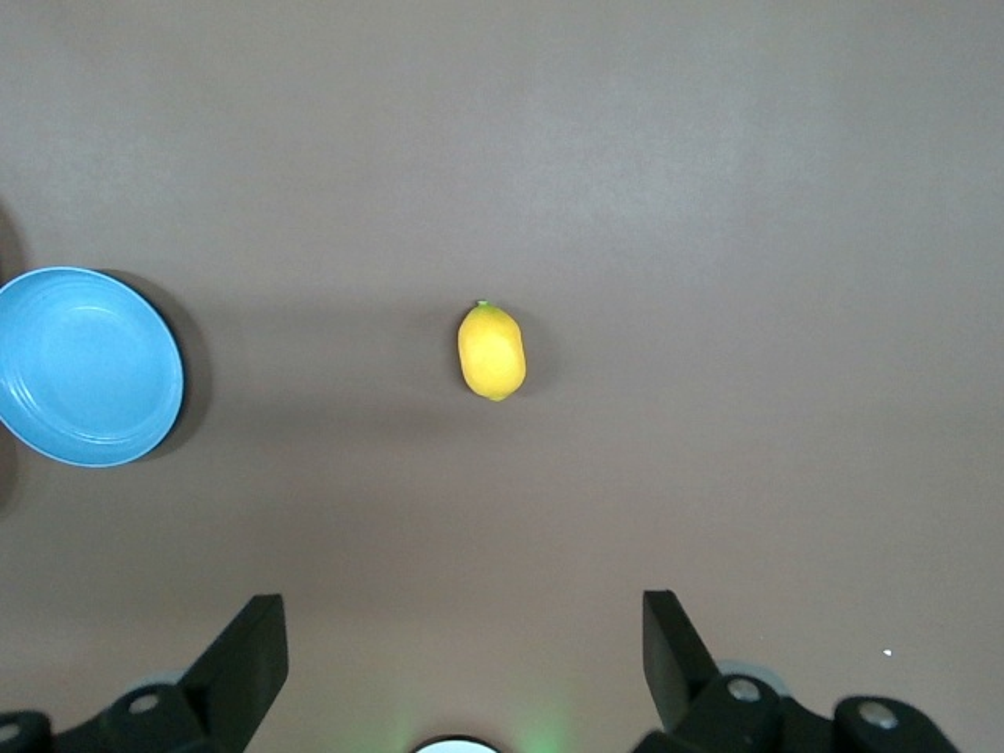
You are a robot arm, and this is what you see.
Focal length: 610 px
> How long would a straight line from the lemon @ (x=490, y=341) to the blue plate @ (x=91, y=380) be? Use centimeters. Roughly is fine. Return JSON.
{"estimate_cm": 40}
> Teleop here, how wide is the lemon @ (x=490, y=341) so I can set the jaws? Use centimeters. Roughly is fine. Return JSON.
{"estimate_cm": 6}
